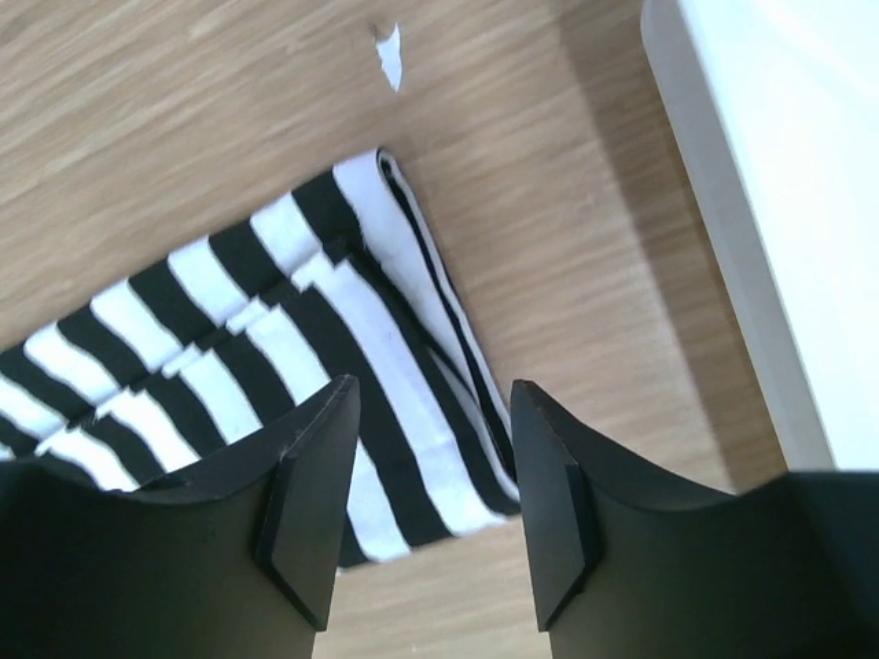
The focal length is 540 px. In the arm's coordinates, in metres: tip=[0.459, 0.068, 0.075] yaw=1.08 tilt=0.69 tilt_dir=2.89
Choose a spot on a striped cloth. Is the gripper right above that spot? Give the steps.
Striped cloth: at (197, 350)
Going straight down, the gripper lands at: (461, 349)
Offset right in the picture ~ -0.112 m
Offset up in the picture ~ -0.007 m
Picture right, in the arm's axes = (cos(yaw), sin(yaw)) = (cos(1.08), sin(1.08)) = (0.471, 0.882)
Picture up, in the arm's axes = (-sin(yaw), cos(yaw)) = (-0.882, 0.471)
Move = offset right * picture right + offset up * picture up = -0.112 * (0.471, 0.882) + (-0.007) * (-0.882, 0.471) = (-0.047, -0.102) m
Goal = tip + move = (0.459, 0.068) + (-0.047, -0.102) = (0.412, -0.034) m
Distance to move = sqrt((-0.047)**2 + (-0.102)**2) = 0.112 m
Lined up (within 0.02 m)? 0.112 >= 0.02, so no
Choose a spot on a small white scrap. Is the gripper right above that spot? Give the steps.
Small white scrap: at (389, 48)
Going straight down, the gripper lands at: (461, 349)
Offset right in the picture ~ -0.027 m
Offset up in the picture ~ 0.106 m
Picture right, in the arm's axes = (cos(yaw), sin(yaw)) = (cos(1.08), sin(1.08)) = (0.471, 0.882)
Picture up, in the arm's axes = (-sin(yaw), cos(yaw)) = (-0.882, 0.471)
Move = offset right * picture right + offset up * picture up = -0.027 * (0.471, 0.882) + 0.106 * (-0.882, 0.471) = (-0.106, 0.026) m
Goal = tip + move = (0.459, 0.068) + (-0.106, 0.026) = (0.353, 0.094) m
Distance to move = sqrt((-0.106)**2 + 0.026**2) = 0.109 m
Lined up (within 0.02 m)? 0.109 >= 0.02, so no
